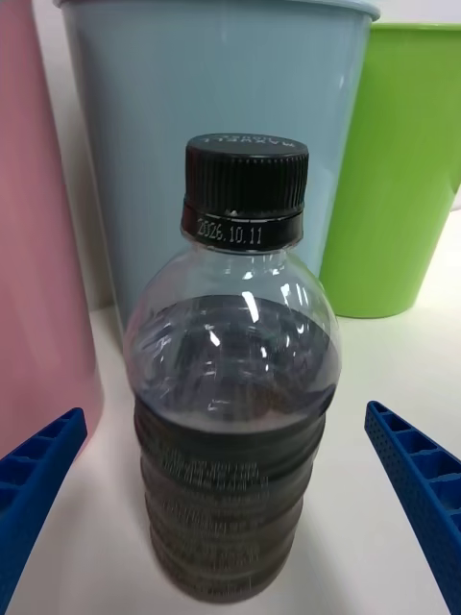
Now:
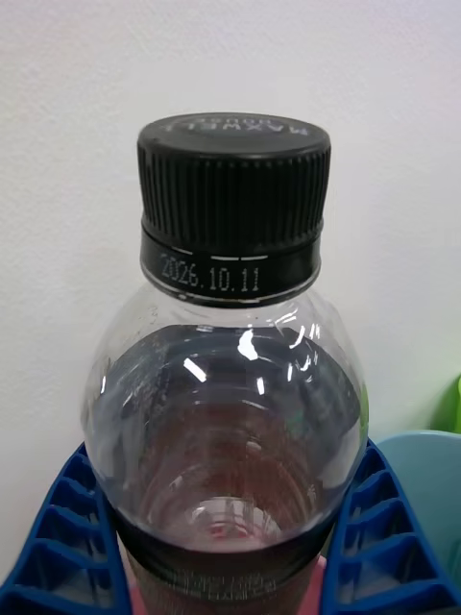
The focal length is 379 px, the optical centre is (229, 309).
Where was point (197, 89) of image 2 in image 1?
out of view
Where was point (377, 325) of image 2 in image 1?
out of view
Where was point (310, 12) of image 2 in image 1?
out of view
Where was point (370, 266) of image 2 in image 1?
out of view
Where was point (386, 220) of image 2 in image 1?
out of view
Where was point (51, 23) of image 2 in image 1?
out of view
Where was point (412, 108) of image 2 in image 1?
out of view
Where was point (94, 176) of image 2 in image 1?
out of view
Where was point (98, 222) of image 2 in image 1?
out of view
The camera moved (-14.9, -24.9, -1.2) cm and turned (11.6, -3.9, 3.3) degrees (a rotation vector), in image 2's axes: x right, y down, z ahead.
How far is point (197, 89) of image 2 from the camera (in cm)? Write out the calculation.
In image 1: out of view, so can't triangulate
Depth ≈ 20.0 cm
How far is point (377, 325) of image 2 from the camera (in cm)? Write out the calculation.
In image 1: out of view, so can't triangulate
Depth ≈ 29.6 cm
